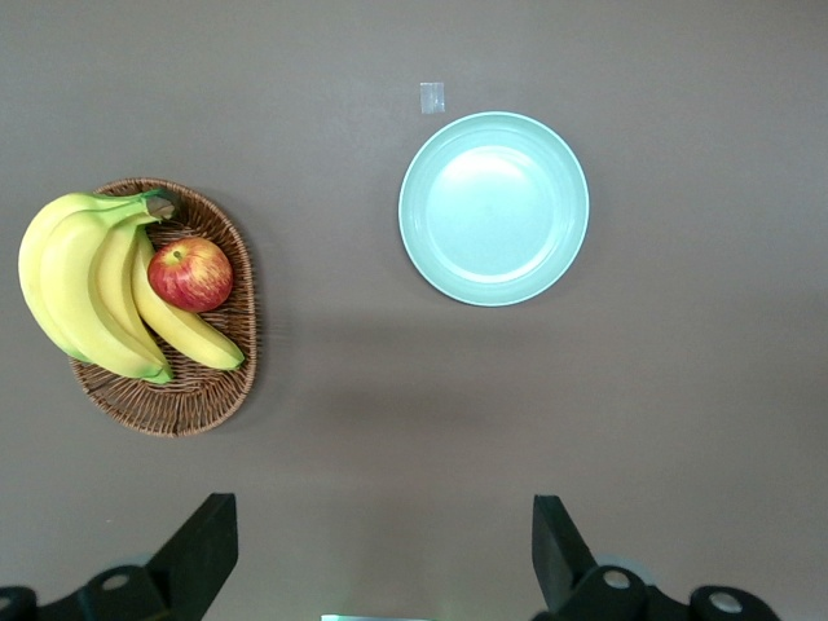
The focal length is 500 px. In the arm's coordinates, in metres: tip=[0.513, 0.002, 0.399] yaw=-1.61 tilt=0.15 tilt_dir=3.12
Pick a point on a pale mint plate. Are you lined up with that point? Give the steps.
Pale mint plate: pixel (493, 197)
Where the gripper would land: (407, 286)
Offset right in the picture: about 0.094 m
Offset up in the picture: about 0.096 m
Picture right, in the arm's axes = (cos(yaw), sin(yaw)) = (cos(-1.61), sin(-1.61)) = (-0.039, -0.999)
Picture up, in the arm's axes = (-sin(yaw), cos(yaw)) = (0.999, -0.039)
Move = offset right * picture right + offset up * picture up = 0.094 * (-0.039, -0.999) + 0.096 * (0.999, -0.039) = (0.092, -0.098) m
New position = tip + move = (0.513, 0.002) + (0.092, -0.098) = (0.605, -0.096) m
Distance to move = sqrt(0.092^2 + (-0.098)^2) = 0.134 m
Lined up (within 0.02 m)? 0.134 >= 0.02, so no
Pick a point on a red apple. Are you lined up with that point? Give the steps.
Red apple: pixel (188, 272)
Where the gripper would land: (407, 286)
Offset right in the picture: about -0.210 m
Offset up in the picture: about 0.031 m
Picture right, in the arm's axes = (cos(yaw), sin(yaw)) = (cos(-1.61), sin(-1.61)) = (-0.039, -0.999)
Picture up, in the arm's axes = (-sin(yaw), cos(yaw)) = (0.999, -0.039)
Move = offset right * picture right + offset up * picture up = -0.210 * (-0.039, -0.999) + 0.031 * (0.999, -0.039) = (0.039, 0.209) m
New position = tip + move = (0.513, 0.002) + (0.039, 0.209) = (0.552, 0.211) m
Distance to move = sqrt(0.039^2 + 0.209^2) = 0.213 m
Lined up (within 0.02 m)? 0.213 >= 0.02, so no
